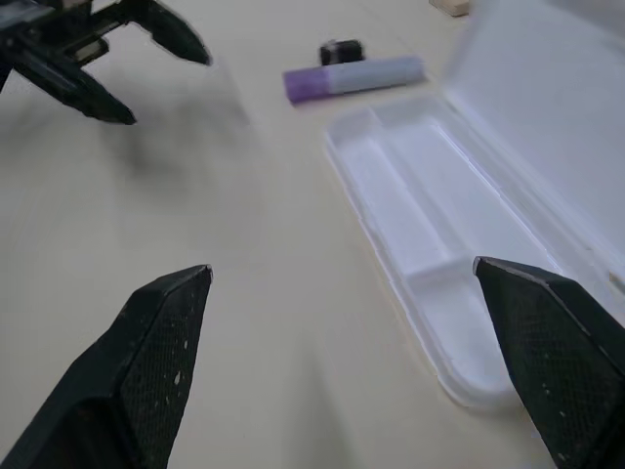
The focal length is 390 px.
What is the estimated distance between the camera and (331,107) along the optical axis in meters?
0.307

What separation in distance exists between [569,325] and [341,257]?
0.507 ft

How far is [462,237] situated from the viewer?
0.719ft

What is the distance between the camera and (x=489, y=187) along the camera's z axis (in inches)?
9.48

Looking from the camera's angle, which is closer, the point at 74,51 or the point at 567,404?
the point at 567,404

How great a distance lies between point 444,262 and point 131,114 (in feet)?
0.650

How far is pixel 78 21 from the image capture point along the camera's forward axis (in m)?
0.241

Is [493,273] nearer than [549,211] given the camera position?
Yes

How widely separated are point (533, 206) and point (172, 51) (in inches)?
10.23

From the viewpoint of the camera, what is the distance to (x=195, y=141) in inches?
11.60

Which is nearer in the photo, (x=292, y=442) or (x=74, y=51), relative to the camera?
(x=292, y=442)

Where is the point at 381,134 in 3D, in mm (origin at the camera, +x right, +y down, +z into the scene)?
(53, -74, 281)

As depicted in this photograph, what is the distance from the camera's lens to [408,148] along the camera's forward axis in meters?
0.269

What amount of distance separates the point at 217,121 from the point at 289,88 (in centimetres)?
6.4

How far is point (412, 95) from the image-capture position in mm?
310

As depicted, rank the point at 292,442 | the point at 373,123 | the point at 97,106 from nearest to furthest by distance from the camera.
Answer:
the point at 292,442 → the point at 97,106 → the point at 373,123

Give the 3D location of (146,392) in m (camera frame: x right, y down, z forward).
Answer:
(-0.027, 0.026, 0.064)

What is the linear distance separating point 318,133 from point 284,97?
60 mm

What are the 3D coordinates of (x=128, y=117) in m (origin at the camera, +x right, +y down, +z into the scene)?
(-0.105, -0.069, 0.224)

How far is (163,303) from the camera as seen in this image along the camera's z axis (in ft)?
0.239

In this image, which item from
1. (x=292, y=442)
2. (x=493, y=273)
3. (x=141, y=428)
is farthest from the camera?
(x=292, y=442)

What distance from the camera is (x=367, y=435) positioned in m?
0.162

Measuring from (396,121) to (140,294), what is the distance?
0.832 ft
